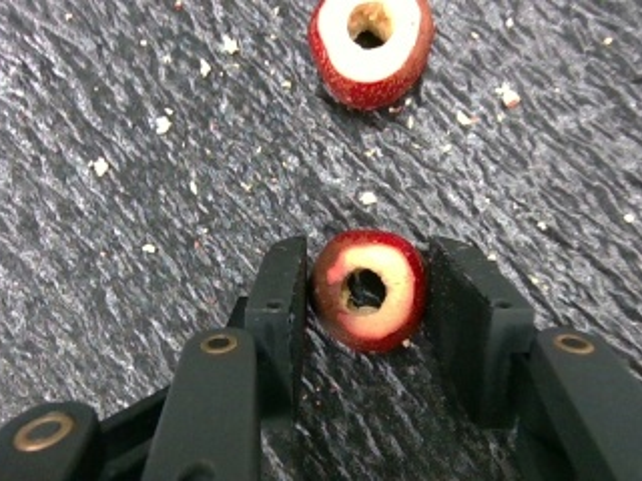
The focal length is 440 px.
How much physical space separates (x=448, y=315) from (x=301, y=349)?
0.03m

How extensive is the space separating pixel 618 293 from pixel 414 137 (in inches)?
2.46

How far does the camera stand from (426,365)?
0.11m

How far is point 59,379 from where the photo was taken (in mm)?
120

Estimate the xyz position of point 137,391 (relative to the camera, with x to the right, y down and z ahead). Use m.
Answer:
(-0.049, 0.041, 0.118)

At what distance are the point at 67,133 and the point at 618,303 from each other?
0.15m

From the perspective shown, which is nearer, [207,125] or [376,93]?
[376,93]

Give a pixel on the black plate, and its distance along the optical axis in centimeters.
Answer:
(109, 249), 12.3 centimeters

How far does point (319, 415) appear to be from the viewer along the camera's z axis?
0.369ft

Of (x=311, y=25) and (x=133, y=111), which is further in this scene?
(x=133, y=111)

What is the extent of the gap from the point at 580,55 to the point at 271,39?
0.08m

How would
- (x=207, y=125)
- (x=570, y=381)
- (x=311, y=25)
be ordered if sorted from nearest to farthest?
(x=570, y=381), (x=311, y=25), (x=207, y=125)

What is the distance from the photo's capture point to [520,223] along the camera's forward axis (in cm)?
10.8

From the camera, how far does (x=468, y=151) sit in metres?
0.11

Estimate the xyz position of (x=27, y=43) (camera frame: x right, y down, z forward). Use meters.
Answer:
(-0.083, -0.056, 0.124)

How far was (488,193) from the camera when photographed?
11.1 centimetres

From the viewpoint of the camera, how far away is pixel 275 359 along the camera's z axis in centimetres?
7.1

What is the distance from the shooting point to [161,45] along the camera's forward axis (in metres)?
0.12
